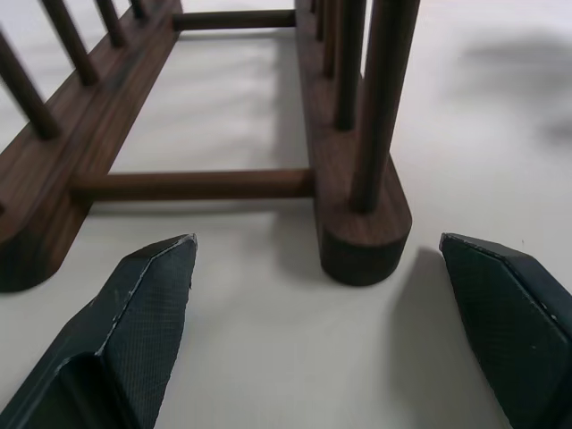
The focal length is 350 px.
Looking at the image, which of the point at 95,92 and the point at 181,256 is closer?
the point at 181,256

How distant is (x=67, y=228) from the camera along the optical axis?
0.370 ft

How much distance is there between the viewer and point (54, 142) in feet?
0.40

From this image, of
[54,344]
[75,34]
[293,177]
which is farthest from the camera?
[75,34]

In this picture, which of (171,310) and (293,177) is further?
(293,177)

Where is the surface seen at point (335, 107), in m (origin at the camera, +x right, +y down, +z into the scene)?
(0.016, -0.035, 0.114)

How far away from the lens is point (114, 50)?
17.3 centimetres

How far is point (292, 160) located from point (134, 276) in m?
0.08

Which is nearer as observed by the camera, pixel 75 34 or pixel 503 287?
pixel 503 287

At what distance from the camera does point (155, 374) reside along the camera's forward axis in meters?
0.07

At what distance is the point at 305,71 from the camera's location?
14.7 cm

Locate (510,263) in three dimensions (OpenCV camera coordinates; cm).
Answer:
(4.6, 1.0, 7.2)

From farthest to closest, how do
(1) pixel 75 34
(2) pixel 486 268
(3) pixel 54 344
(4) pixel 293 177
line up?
(1) pixel 75 34 > (4) pixel 293 177 > (2) pixel 486 268 > (3) pixel 54 344

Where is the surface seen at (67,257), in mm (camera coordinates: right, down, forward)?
(-69, 13, 111)

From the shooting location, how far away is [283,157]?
140mm

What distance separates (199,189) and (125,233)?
0.03 m

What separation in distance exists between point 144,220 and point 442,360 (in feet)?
0.33

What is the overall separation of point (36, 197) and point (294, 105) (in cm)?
11.0

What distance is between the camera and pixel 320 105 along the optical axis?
12.7 centimetres

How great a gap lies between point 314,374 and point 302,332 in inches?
0.44

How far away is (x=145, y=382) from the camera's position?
0.219 feet

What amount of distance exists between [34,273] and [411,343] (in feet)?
0.35

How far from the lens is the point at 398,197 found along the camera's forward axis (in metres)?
0.10
